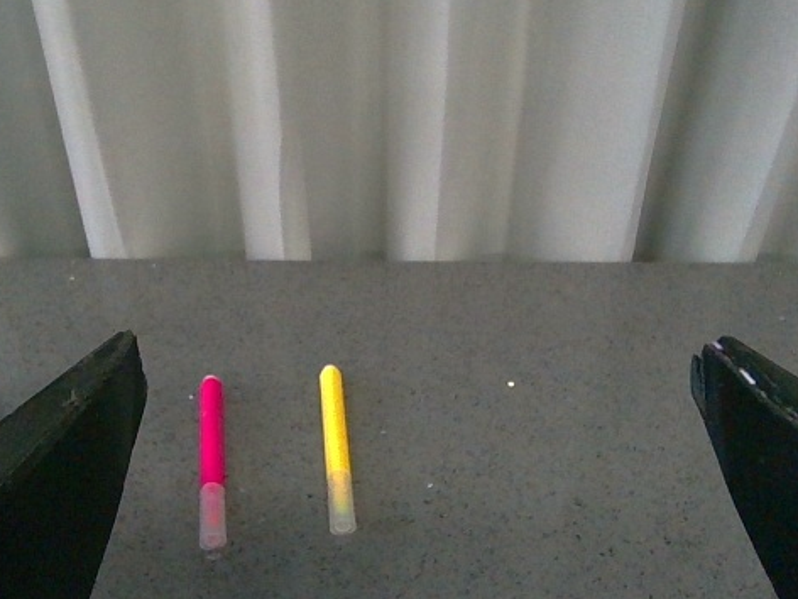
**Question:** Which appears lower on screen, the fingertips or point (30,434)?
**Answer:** point (30,434)

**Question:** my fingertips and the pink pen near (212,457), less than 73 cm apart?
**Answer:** yes

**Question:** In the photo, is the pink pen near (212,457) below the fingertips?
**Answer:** yes

